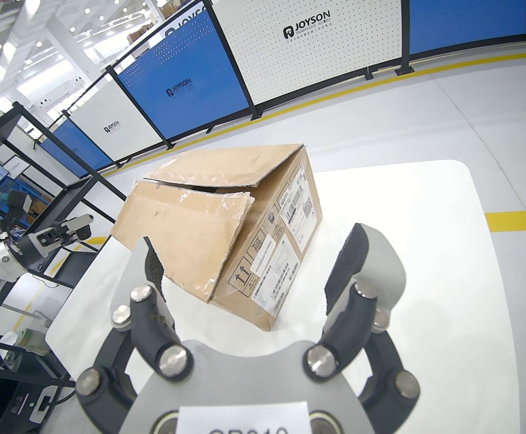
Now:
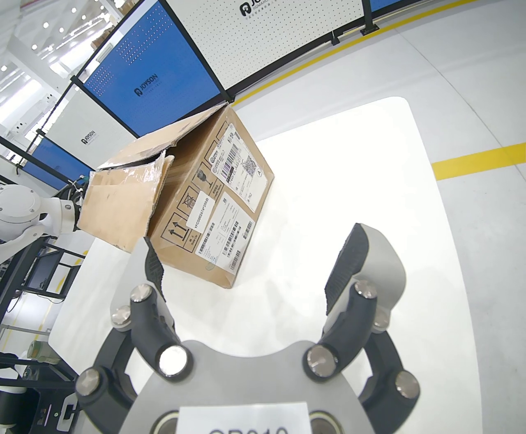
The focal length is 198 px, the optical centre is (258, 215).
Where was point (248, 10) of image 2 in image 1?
[291, 34]
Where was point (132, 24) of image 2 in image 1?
[174, 28]
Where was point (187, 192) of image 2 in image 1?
[257, 235]
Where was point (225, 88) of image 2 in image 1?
[255, 103]
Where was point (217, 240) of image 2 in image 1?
[269, 283]
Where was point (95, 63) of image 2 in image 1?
[131, 58]
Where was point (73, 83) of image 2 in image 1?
[107, 72]
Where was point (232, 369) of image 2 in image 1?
on the gripper
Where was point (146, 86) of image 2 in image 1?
[178, 88]
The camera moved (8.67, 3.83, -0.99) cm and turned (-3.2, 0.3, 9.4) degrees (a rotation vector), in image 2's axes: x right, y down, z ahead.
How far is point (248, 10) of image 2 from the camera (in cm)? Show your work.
Same point in image 1: (291, 34)
Lens distortion: too large to triangulate
Depth ~ 156.7 cm
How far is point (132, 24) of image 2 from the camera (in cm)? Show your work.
Same point in image 1: (174, 28)
Lens distortion: too large to triangulate
Depth ~ 161.6 cm
